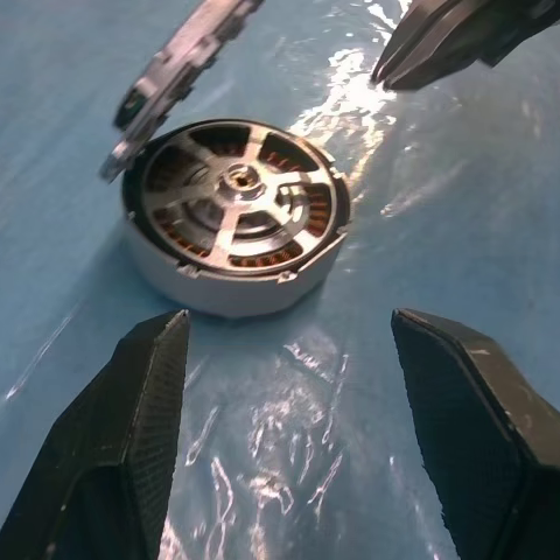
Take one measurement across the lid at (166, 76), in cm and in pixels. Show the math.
Physical size ~ 1.4 cm
Edges: (149, 62), (188, 94)
Apparent size = sqrt((188 - 149)**2 + (94 - 62)**2) = 50 px
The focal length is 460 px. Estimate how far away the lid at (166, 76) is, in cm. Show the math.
Distance from the camera = focal length * physical size / apparent size = 460 * 1.4 / 50 = 12.9 cm
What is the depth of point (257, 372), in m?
0.177
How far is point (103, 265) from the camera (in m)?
0.199
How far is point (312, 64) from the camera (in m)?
0.319
